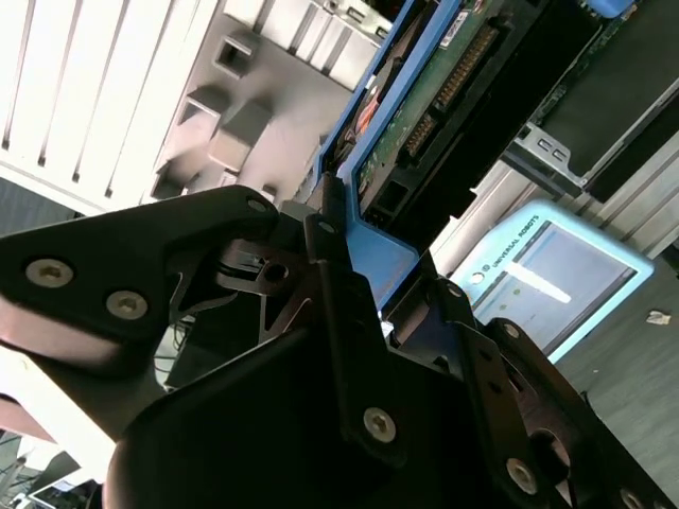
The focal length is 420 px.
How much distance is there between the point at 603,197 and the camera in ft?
1.073

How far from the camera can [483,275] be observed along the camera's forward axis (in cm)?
52.0

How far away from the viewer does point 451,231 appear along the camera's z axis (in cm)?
53.4

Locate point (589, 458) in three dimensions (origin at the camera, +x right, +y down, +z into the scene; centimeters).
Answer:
(5.5, 4.6, 9.1)

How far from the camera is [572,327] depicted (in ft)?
1.904

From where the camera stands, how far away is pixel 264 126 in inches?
16.34

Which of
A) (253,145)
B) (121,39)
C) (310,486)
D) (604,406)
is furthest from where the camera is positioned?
(604,406)

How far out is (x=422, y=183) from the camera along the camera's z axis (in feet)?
0.434

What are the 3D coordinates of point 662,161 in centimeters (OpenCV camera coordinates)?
(38.3, -10.6, 49.1)

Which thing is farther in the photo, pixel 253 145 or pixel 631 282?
pixel 631 282

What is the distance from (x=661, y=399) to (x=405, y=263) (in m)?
2.383

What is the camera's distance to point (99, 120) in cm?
46.6

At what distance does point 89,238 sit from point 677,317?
2114 millimetres

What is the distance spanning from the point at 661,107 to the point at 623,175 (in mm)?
51

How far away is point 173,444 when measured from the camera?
0.057m

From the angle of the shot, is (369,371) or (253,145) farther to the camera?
(253,145)

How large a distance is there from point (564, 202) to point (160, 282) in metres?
0.543

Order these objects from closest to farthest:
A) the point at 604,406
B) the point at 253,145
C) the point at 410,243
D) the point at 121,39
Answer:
the point at 410,243 < the point at 253,145 < the point at 121,39 < the point at 604,406

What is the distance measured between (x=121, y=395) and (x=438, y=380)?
0.205 feet

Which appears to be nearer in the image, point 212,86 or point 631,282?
point 212,86

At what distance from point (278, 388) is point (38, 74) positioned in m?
0.524

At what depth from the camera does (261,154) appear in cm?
47.6

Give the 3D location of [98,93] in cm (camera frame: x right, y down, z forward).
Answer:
(-26.0, -17.1, 45.1)
